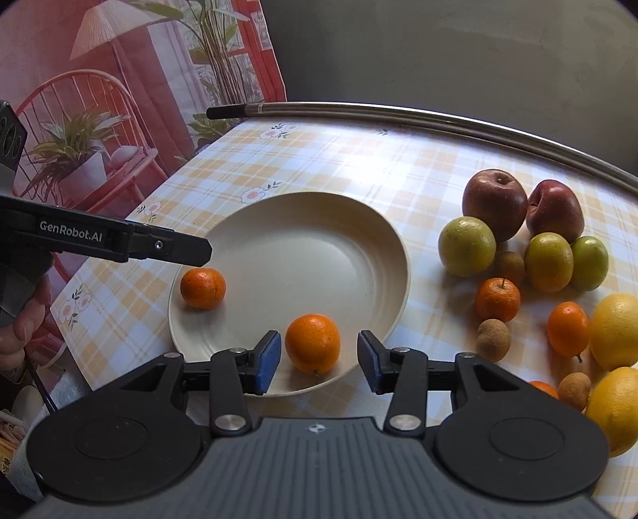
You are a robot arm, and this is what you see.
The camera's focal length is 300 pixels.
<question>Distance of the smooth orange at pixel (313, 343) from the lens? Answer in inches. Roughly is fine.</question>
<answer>7</answer>
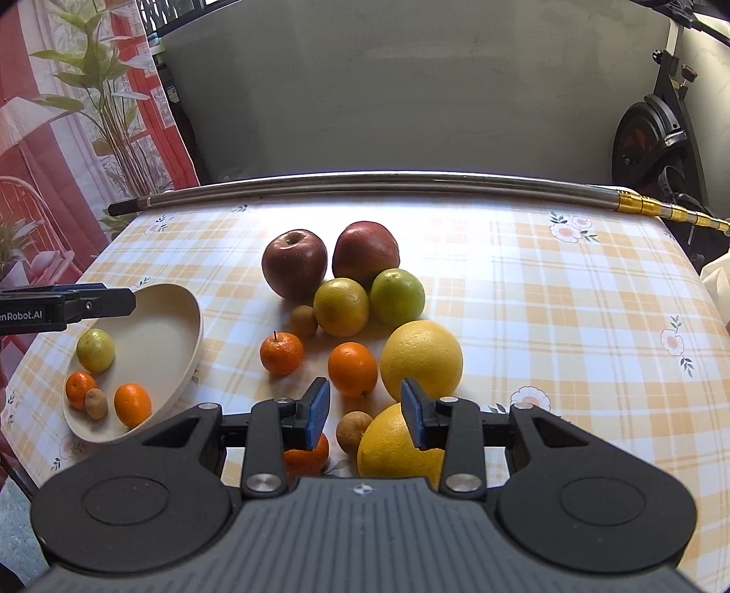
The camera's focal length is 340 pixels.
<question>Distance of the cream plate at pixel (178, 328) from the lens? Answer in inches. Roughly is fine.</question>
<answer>13</answer>
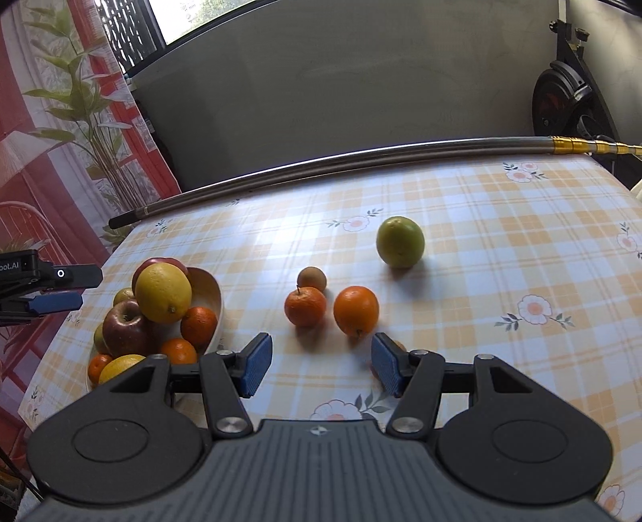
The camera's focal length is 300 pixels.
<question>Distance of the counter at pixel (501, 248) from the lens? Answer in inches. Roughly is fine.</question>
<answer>10</answer>
